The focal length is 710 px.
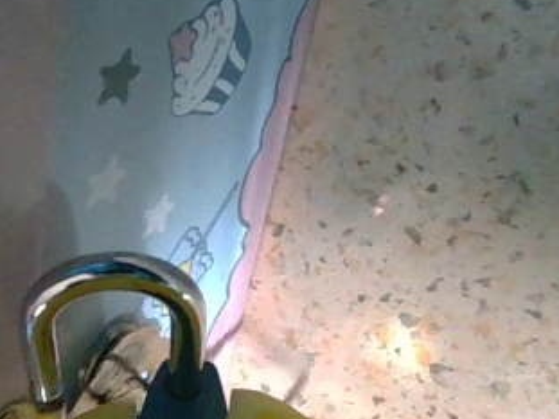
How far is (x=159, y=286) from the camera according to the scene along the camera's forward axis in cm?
7.8

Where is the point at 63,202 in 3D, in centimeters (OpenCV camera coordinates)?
(-2.4, -0.1, 7.5)

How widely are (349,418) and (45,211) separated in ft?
0.286

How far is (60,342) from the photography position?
3.39 inches

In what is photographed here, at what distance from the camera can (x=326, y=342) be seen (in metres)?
0.137

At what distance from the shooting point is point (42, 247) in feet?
0.246

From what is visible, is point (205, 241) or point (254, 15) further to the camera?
point (205, 241)

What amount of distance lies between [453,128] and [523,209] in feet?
0.050

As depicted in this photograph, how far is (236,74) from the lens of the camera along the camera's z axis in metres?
0.096

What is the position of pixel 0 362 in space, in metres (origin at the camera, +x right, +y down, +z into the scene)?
(-0.031, 0.017, 0.077)

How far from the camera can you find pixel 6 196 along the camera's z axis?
0.067 m

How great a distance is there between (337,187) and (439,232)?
18 mm

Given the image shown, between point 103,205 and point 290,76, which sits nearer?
point 103,205

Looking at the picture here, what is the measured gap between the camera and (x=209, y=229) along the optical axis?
4.43 inches

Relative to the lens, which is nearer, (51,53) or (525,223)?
(51,53)

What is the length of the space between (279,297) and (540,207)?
0.171 feet

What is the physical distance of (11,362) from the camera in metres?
0.078

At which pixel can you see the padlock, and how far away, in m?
(119, 268), 0.076 m
